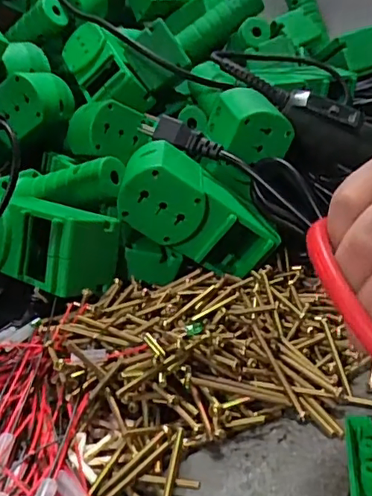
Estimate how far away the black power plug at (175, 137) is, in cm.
39.8
